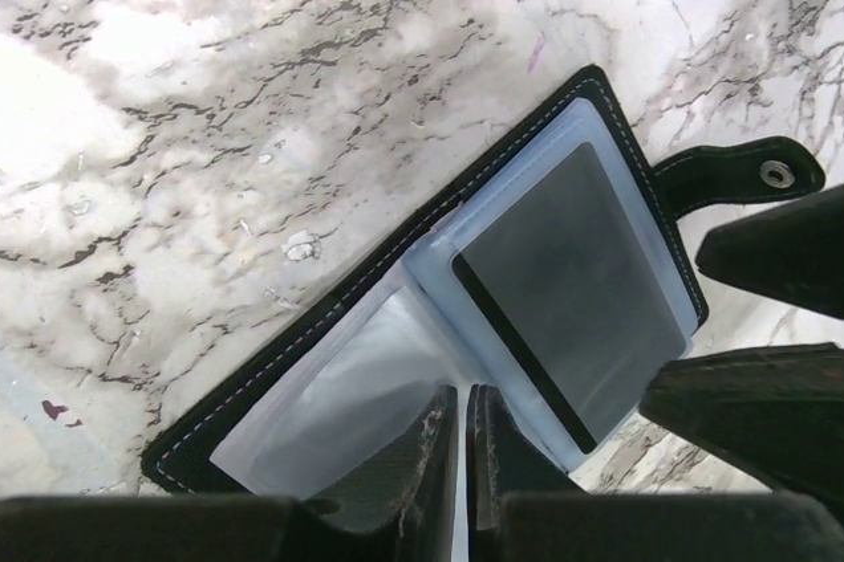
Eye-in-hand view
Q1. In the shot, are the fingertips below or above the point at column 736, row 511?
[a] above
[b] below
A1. a

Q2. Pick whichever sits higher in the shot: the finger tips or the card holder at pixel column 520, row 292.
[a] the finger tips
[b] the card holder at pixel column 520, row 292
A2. b

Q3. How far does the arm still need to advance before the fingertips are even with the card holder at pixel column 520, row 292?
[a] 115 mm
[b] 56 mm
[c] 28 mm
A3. c

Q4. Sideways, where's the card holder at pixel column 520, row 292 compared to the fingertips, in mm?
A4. Right 14 mm

